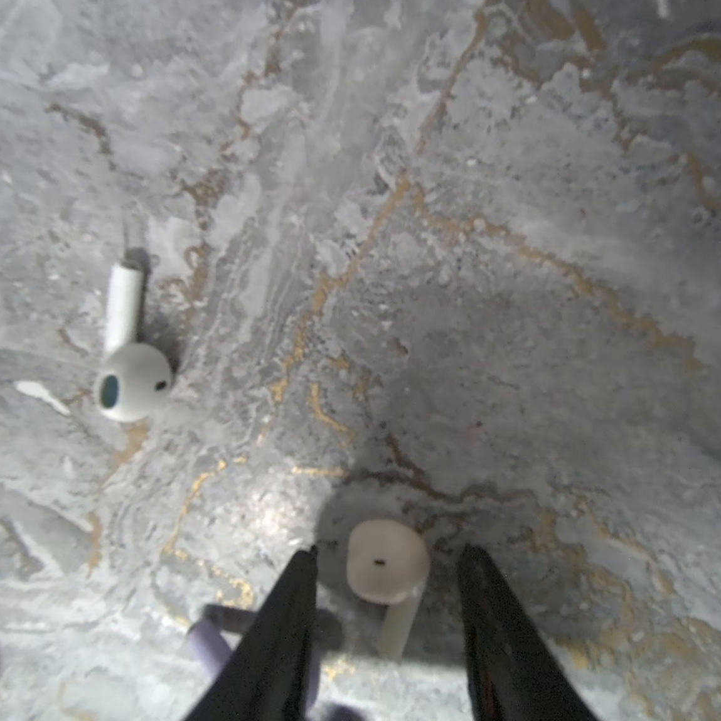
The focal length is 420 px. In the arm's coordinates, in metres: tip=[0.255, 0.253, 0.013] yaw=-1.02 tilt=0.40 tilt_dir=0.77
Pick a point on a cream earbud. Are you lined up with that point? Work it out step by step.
Cream earbud: at (386, 558)
Spot straight below the gripper: (384, 574)
Gap right in the image ≈ 0.001 m
Gap up in the image ≈ 0.003 m
Image right, in the arm's axes = (cos(yaw), sin(yaw)) = (cos(-1.02), sin(-1.02)) = (0.523, -0.852)
Image up, in the arm's axes = (-sin(yaw), cos(yaw)) = (0.852, 0.523)
Move = gap right × image right + gap up × image up = 0.001 × (0.523, -0.852) + 0.003 × (0.852, 0.523) = (0.003, 0.001) m
Target = tip + move = (0.255, 0.253) + (0.003, 0.001) = (0.258, 0.254) m
Distance to move = √(0.003² + 0.001²) = 0.003 m
Lined up (within 0.02 m)? 0.003 < 0.02, so yes
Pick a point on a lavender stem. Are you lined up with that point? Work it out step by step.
Lavender stem: at (209, 640)
Spot straight below the gripper: (384, 574)
Gap right in the image ≈ -0.042 m
Gap up in the image ≈ -0.018 m
Image right, in the arm's axes = (cos(yaw), sin(yaw)) = (cos(-1.02), sin(-1.02)) = (0.523, -0.852)
Image up, in the arm's axes = (-sin(yaw), cos(yaw)) = (0.852, 0.523)
Move = gap right × image right + gap up × image up = -0.042 × (0.523, -0.852) + (-0.018) × (0.852, 0.523) = (-0.037, 0.026) m
Target = tip + move = (0.255, 0.253) + (-0.037, 0.026) = (0.218, 0.279) m
Distance to move = √((-0.037)² + 0.026²) = 0.045 m
Lined up (within 0.02 m)? 0.045 ≥ 0.02, so no
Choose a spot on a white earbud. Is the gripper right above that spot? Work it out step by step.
White earbud: at (130, 371)
Spot straight below the gripper: (384, 574)
Gap right in the image ≈ -0.050 m
Gap up in the image ≈ 0.044 m
Image right, in the arm's axes = (cos(yaw), sin(yaw)) = (cos(-1.02), sin(-1.02)) = (0.523, -0.852)
Image up, in the arm's axes = (-sin(yaw), cos(yaw)) = (0.852, 0.523)
Move = gap right × image right + gap up × image up = -0.050 × (0.523, -0.852) + 0.044 × (0.852, 0.523) = (0.011, 0.066) m
Target = tip + move = (0.255, 0.253) + (0.011, 0.066) = (0.266, 0.319) m
Distance to move = √(0.011² + 0.066²) = 0.067 m
Lined up (within 0.02 m)? 0.067 ≥ 0.02, so no
